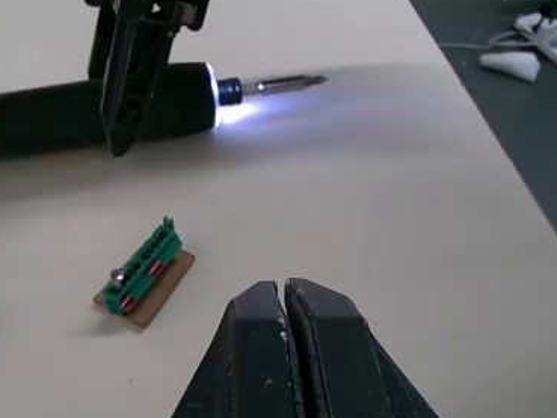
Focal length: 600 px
Question: Along the viewing direction, how far away is the spot at pixel 88,145 (centimetres)? Round it.
Answer: 33

Question: depth from camera for the spot at pixel 364,130
In centimetres, please. Round it.
Answer: 35

Question: The spot at pixel 332,76 — depth (centimetres)? Round it.
Answer: 39

Question: How far off is the spot at pixel 88,145 from the spot at pixel 316,365 (centimetres)? Round it.
Answer: 28

